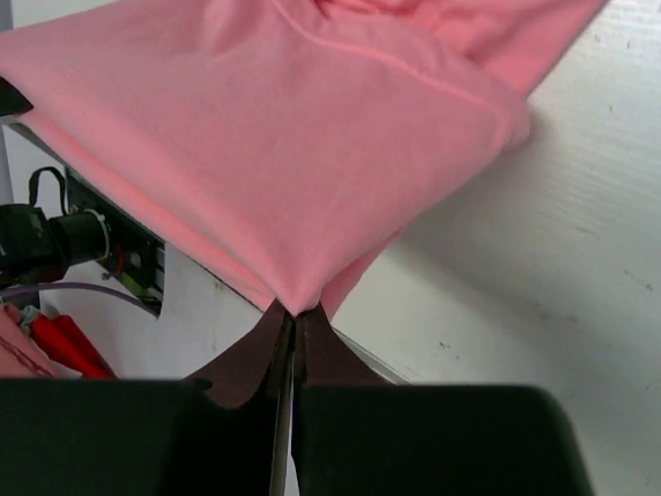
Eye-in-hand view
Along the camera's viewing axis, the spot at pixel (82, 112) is 17 cm out.
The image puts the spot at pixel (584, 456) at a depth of 28 cm.
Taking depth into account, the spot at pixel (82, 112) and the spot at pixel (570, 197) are 24 cm apart.
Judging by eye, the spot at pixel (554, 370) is 28 cm from the camera.
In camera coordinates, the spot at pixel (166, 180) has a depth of 16 cm.
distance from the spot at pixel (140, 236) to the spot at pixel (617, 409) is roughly 48 cm
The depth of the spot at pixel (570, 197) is 25 cm.
